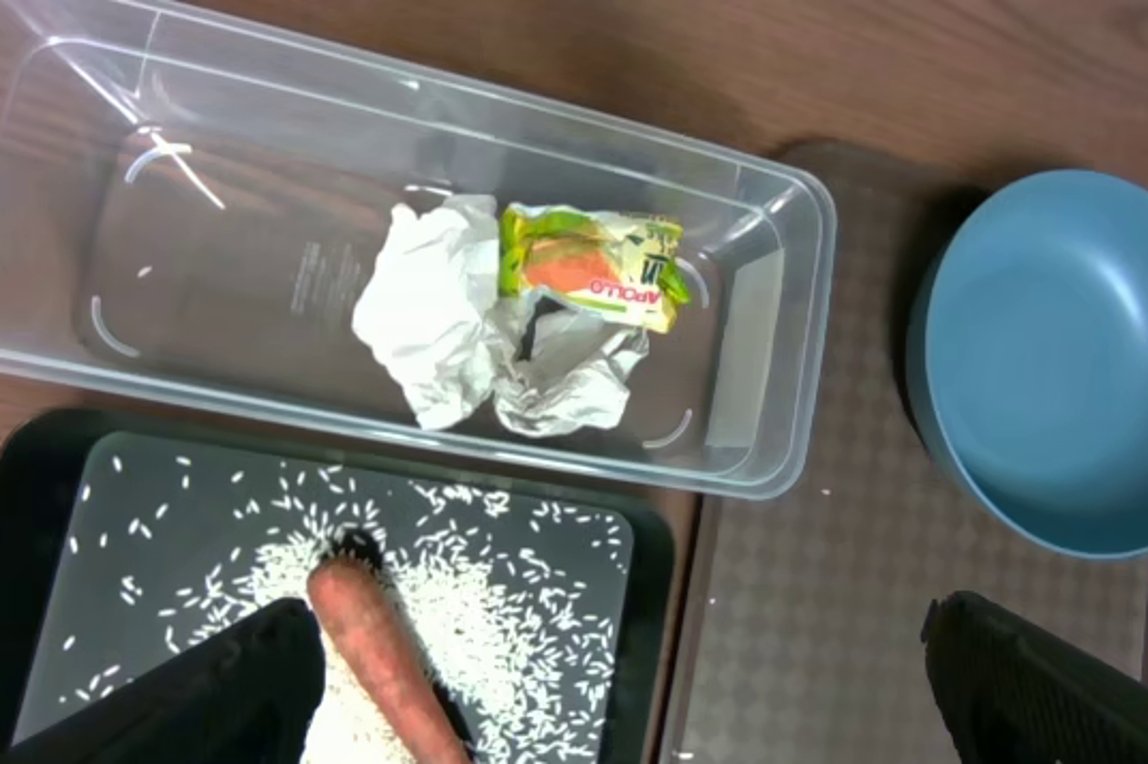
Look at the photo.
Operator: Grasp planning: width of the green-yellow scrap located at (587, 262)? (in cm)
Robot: About 4.3cm.
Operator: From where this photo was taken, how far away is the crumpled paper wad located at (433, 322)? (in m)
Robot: About 0.301m.
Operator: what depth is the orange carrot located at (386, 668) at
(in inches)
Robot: About 11.6in.
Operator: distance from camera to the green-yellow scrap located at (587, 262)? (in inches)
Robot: About 11.9in.
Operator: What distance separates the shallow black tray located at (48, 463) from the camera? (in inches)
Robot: About 11.4in.
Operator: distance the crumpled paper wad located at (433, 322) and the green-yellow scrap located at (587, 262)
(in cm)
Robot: About 7.2cm.
